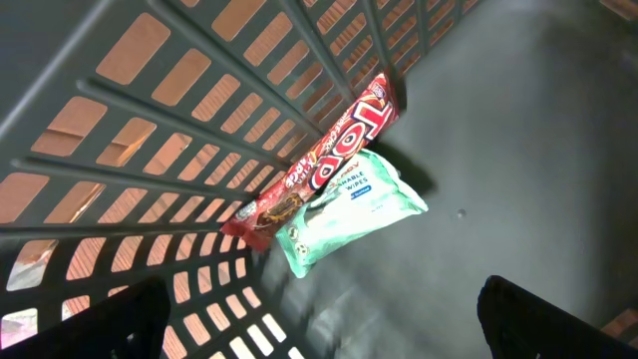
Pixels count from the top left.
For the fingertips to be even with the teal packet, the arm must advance 14.6 cm.
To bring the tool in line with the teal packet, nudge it right.
